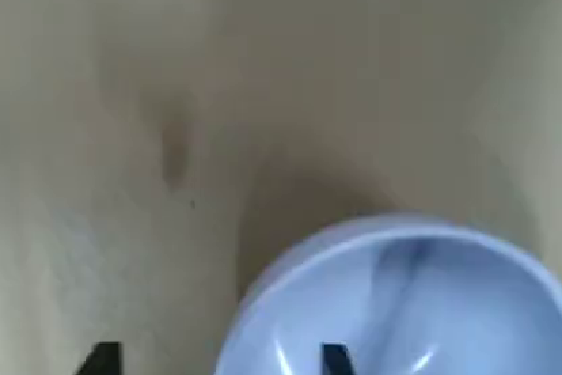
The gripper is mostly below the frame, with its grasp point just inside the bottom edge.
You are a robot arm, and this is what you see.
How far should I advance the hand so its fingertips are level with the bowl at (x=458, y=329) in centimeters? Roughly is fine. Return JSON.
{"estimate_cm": 8}
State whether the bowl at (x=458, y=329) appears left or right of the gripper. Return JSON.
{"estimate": "right"}
